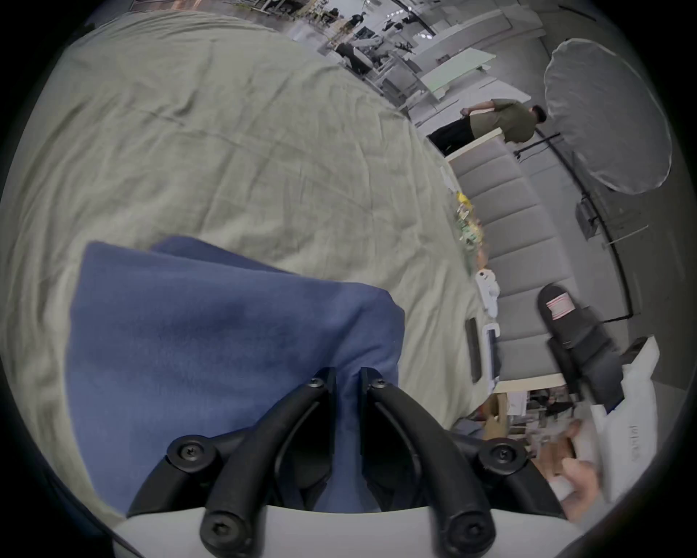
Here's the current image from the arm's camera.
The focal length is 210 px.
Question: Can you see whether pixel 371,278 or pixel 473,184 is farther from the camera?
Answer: That would be pixel 473,184.

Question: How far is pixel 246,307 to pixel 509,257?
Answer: Estimated: 33.8 inches.

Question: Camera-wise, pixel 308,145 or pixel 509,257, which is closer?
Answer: Closer: pixel 308,145

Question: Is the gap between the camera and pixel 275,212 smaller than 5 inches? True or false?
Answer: false

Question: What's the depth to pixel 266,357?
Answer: 4.5 inches or so.

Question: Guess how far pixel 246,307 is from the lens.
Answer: Somewhere near 4.4 inches.

